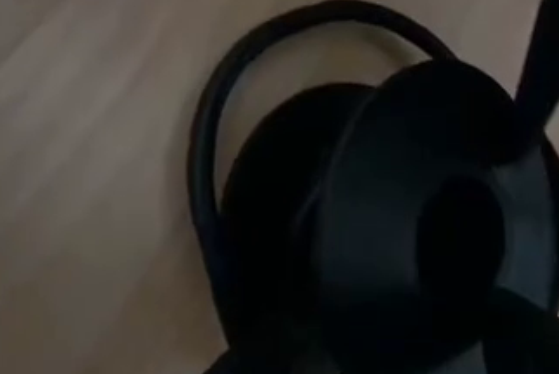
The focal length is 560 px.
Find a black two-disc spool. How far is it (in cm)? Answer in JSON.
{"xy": [389, 221], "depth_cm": 10.2}
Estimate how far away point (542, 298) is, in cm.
11.7
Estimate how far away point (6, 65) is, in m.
0.086
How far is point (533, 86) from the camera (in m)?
0.109
